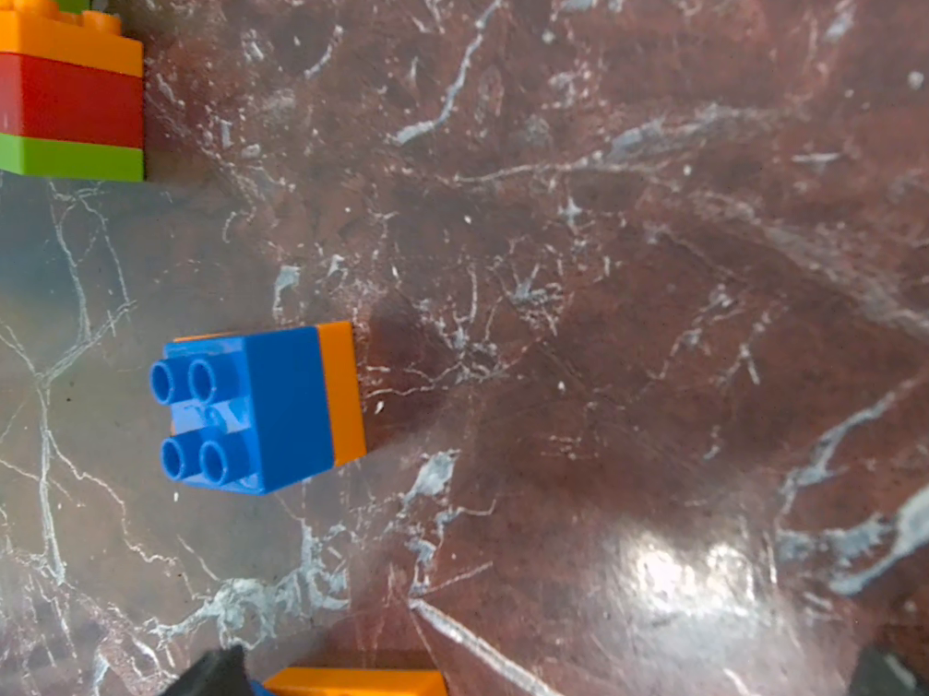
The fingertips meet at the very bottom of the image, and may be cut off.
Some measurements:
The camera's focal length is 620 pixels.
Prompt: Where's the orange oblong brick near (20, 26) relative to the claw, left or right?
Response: Left.

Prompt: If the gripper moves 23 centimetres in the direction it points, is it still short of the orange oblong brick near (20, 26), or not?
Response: No.

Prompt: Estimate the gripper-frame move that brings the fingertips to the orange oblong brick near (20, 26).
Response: Left by 13.7 centimetres, up by 8.1 centimetres, forward by 11.2 centimetres.

